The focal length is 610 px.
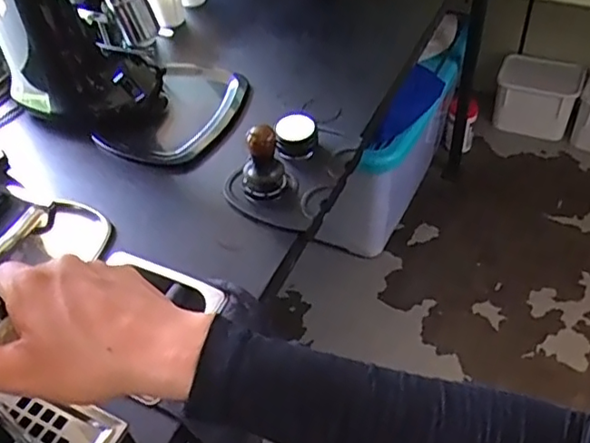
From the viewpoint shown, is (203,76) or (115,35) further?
(203,76)

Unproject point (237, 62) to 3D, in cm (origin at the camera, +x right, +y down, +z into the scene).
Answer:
(-10.2, -28.3, 109.0)

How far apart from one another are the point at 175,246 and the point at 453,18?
121.0cm

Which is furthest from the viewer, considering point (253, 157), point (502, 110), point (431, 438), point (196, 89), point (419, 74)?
point (502, 110)

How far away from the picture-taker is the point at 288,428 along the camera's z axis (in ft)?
1.102

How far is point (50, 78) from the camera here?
934mm

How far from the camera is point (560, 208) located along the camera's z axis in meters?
2.054

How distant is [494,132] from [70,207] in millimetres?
1715

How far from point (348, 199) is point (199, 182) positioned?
88.9 centimetres

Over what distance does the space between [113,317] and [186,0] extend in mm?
945

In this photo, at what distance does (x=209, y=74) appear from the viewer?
3.332 feet

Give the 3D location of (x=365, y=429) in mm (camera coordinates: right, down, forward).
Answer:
(38, 113, 333)

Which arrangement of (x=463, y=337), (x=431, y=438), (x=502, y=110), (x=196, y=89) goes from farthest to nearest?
(x=502, y=110) > (x=463, y=337) > (x=196, y=89) > (x=431, y=438)

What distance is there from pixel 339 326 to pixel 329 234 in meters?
0.277

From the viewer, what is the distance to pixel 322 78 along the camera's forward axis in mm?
1097

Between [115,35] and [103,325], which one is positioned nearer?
[103,325]

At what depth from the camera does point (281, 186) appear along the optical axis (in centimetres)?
84.1

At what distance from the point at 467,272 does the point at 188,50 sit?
115.4 cm

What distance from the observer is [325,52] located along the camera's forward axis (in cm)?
108.1

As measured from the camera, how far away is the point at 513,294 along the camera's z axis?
1.835 m

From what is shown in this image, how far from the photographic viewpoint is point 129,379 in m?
0.325

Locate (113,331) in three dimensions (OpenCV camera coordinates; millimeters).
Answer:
(-97, 59, 330)

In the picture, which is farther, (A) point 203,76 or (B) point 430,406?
(A) point 203,76
